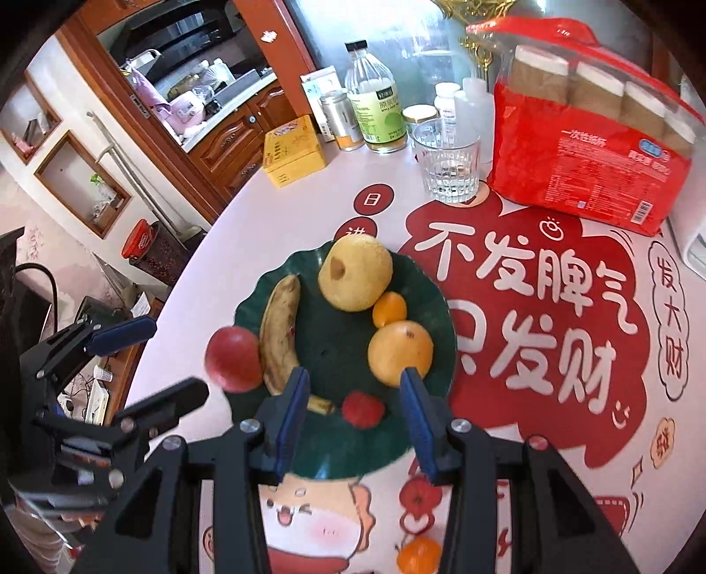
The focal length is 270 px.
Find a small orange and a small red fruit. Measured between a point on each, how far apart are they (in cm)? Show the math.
Small orange: pixel (391, 307), depth ~ 23.8 cm
Small red fruit: pixel (361, 409), depth ~ 20.4 cm
Gap across the image ~ 8.5 cm
Depth gap = 23.8 - 20.4 = 3.4 cm
Total distance = sqrt(gap across the image**2 + depth gap**2) = sqrt(8.5**2 + 3.4**2) = 9.2 cm
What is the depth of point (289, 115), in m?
1.33
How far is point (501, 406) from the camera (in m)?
0.20
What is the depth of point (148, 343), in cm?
37.5
